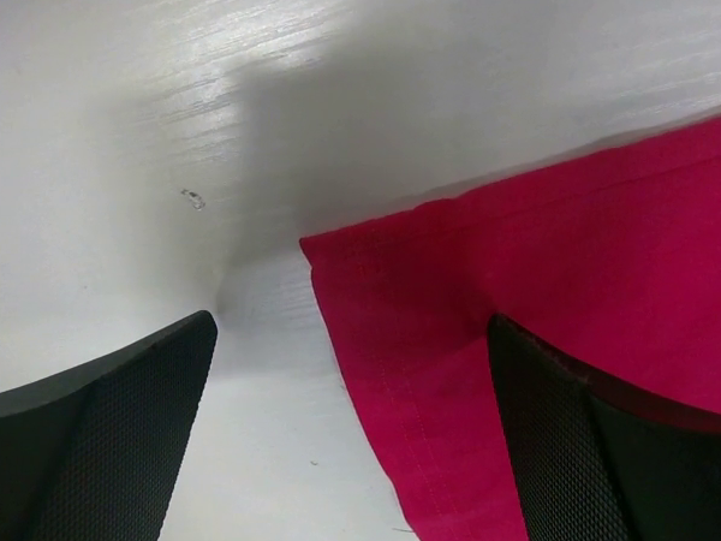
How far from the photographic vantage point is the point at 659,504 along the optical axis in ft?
0.201

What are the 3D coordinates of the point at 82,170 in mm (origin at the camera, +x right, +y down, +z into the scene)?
(-79, -29, 134)

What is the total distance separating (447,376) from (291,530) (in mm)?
114

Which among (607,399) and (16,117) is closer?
(607,399)

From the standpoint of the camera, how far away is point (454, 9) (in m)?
0.108

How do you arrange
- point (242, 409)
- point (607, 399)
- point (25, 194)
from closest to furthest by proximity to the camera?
point (607, 399) → point (25, 194) → point (242, 409)

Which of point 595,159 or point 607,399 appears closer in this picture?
point 607,399

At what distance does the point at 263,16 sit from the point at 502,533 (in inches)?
8.32

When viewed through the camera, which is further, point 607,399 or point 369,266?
point 369,266

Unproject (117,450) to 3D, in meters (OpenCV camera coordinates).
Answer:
(-0.048, 0.035, 0.092)

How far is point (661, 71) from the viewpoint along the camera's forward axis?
4.41 inches

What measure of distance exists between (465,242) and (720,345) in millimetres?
88

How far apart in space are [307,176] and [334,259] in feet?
0.087

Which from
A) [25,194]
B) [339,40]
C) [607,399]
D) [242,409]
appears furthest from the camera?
[242,409]

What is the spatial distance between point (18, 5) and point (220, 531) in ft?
0.693

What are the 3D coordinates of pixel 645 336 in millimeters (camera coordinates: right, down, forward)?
(89, 20, 145)

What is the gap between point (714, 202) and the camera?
4.86 inches

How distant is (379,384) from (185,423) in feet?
0.217

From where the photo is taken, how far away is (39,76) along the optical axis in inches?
4.76

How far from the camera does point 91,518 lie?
0.277 feet

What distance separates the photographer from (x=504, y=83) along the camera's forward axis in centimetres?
11.6

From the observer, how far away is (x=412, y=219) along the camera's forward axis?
13.5 centimetres

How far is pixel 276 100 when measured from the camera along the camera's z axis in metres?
0.121
